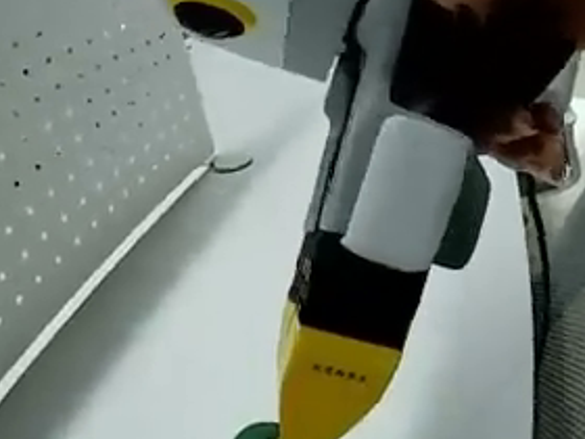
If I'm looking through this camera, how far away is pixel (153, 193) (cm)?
45.7
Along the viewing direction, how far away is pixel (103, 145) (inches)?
15.2
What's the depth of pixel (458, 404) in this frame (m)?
0.223
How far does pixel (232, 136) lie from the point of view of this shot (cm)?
62.5
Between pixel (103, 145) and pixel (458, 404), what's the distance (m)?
0.362
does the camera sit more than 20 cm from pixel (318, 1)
no
